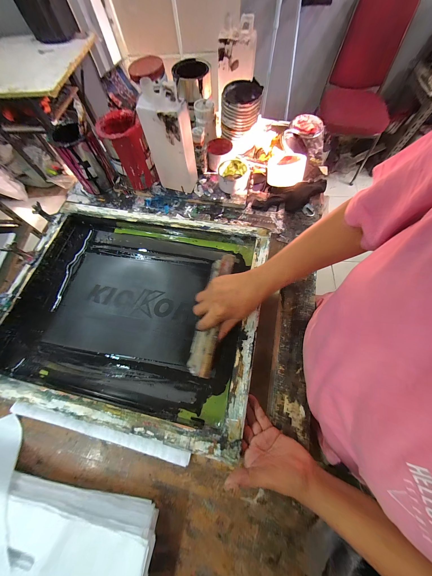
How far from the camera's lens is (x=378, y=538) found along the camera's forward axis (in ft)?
0.769

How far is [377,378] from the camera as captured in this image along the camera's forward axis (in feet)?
0.643

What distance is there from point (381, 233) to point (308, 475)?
34.7 cm

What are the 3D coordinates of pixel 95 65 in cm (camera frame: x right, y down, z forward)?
(-87.6, -161.0, 140.4)

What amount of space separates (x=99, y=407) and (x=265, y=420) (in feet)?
0.968

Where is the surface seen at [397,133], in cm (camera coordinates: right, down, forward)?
(132.2, -112.5, 140.9)

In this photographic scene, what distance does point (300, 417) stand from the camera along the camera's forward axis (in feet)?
1.201

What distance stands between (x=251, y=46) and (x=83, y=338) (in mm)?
824

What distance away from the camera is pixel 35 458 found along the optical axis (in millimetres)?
357

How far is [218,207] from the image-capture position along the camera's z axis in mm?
550

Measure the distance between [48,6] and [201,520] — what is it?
2.359 metres

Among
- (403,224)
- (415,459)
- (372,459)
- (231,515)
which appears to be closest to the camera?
(415,459)

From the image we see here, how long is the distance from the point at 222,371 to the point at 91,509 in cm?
28.2

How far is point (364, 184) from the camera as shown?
5.391 ft

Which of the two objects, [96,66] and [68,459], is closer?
[68,459]

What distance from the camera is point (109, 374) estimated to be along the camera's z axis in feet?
1.309

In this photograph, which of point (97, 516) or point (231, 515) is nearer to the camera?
point (97, 516)

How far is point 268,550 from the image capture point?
30.0 centimetres

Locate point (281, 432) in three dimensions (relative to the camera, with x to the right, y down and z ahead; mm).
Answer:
(117, 257, 344)

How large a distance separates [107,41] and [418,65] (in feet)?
6.603

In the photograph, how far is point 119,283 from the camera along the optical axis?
0.475m

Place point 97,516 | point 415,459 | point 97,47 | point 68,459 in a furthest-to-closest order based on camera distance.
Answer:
point 97,47 → point 68,459 → point 97,516 → point 415,459

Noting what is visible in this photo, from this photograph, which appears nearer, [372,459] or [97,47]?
[372,459]
